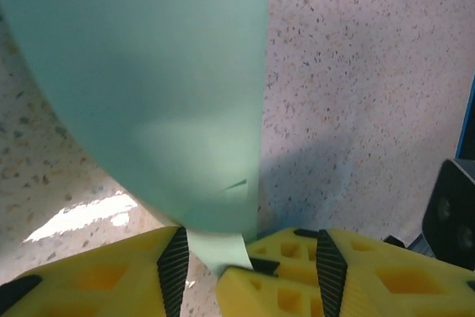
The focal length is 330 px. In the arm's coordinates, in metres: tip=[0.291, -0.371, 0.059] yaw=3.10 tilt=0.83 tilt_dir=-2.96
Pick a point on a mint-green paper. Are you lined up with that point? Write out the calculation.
Mint-green paper: at (136, 19)
Where the gripper would land if it went straight down: (163, 187)
Error right in the picture: about -0.006 m
Error up in the picture: about 0.061 m
Picture right, in the arm's axes = (cos(yaw), sin(yaw)) = (cos(3.10), sin(3.10)) = (-0.999, 0.042)
Picture up, in the arm's axes = (-sin(yaw), cos(yaw)) = (-0.042, -0.999)
Move = error right * picture right + error up * picture up = -0.006 * (-0.999, 0.042) + 0.061 * (-0.042, -0.999) = (0.003, -0.061) m
Goal = tip + move = (0.291, -0.371) + (0.003, -0.061) = (0.294, -0.432) m
Length of the move = sqrt(0.003^2 + (-0.061)^2) = 0.061 m
Lined up (within 0.02 m)? 0.061 >= 0.02, so no
